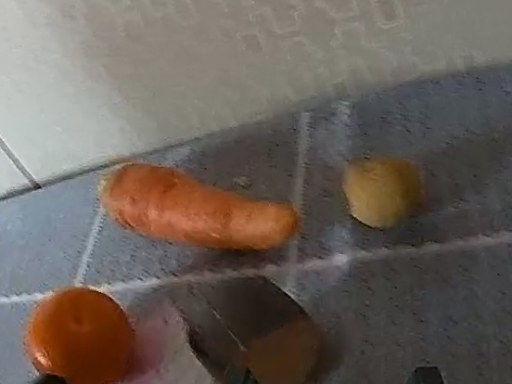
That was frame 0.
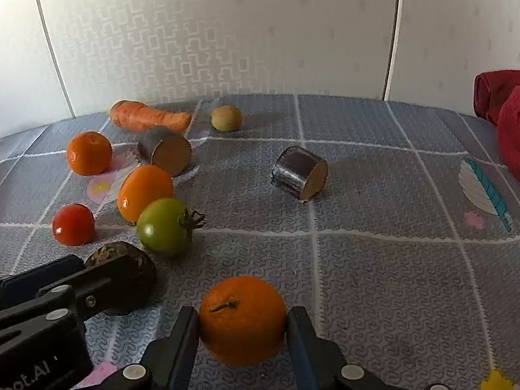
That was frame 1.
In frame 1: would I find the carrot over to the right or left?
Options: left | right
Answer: left
